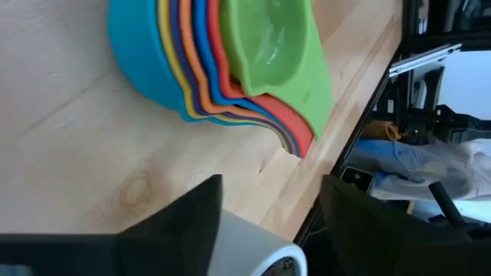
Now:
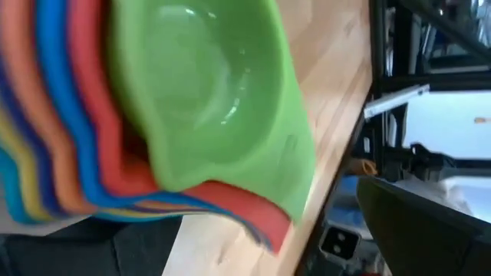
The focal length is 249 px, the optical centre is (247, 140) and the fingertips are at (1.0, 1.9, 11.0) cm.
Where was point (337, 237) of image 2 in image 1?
[354, 176]
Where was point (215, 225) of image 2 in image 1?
[258, 143]
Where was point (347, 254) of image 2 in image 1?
[363, 189]
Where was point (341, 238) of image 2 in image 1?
[357, 177]
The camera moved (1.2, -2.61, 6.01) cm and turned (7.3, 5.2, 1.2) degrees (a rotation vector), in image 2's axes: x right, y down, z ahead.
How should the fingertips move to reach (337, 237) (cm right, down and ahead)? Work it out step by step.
Match in image 1: (354, 176)
Lens distortion: small
Without the rotation = (354, 176) rotated by (-7.3, -5.2, -1.2) degrees = (332, 205)
Shift in y = 205 - 237 = -32 px
Pixels from centre = 205 - 140 = 65 px
Depth = (focal length * move down - pixels from centre * move ahead) / shift = (249 * (-2.61) - 65 * 6.01) / (-32) = (-649.89 - 390.65) / (-32) = -1040.54 / (-32) = 32.5 cm
Right of the camera = (x - centre x) * depth / focal length = (337 - 247) * 32.5 / 249 = 11.7 cm
Down from the camera = (y - centre y) * depth / focal length = (237 - 140) * 32.5 / 249 = 12.7 cm
From the fingertips = (right, down, depth) - fingertips = (11.7, 12.7, 32.5) - (1.0, 1.9, 11.0) = (10.7, 10.8, 21.5) cm
Would closing now pinch that exact spot? no
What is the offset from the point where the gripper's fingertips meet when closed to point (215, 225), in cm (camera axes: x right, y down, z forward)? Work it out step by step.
Match in image 1: (258, 143)
Lens distortion: small
Without the rotation = (258, 143) rotated by (-7.3, -5.2, -1.2) degrees = (236, 175)
Shift in y = 175 - 225 = -50 px
Pixels from centre = 175 - 140 = 35 px
Depth = (focal length * move down - pixels from centre * move ahead) / shift = (249 * (-2.61) - 35 * 6.01) / (-50) = (-649.89 - 210.35) / (-50) = -860.24 / (-50) = 17.2 cm
Right of the camera = (x - centre x) * depth / focal length = (215 - 247) * 17.2 / 249 = -2.2 cm
Down from the camera = (y - centre y) * depth / focal length = (225 - 140) * 17.2 / 249 = 5.9 cm
From the fingertips = (right, down, depth) - fingertips = (-2.2, 5.9, 17.2) - (1.0, 1.9, 11.0) = (-3.2, 4.0, 6.2) cm
Would closing now pinch that exact spot? no
